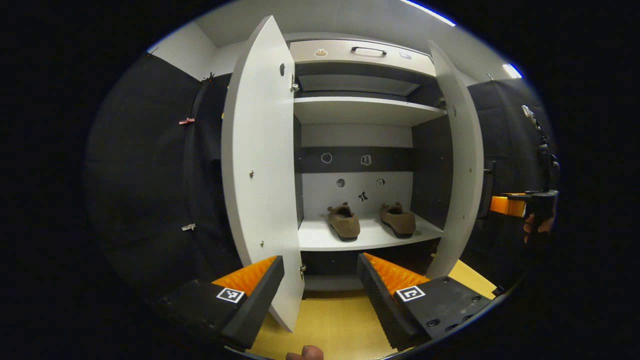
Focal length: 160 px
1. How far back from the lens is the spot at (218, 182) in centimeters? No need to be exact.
81 centimeters
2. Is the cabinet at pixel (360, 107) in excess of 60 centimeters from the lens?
no
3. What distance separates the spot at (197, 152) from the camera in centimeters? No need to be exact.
74 centimeters
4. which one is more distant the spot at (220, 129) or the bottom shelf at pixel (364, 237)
the spot at (220, 129)
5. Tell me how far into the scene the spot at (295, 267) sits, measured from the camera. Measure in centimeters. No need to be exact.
35 centimeters
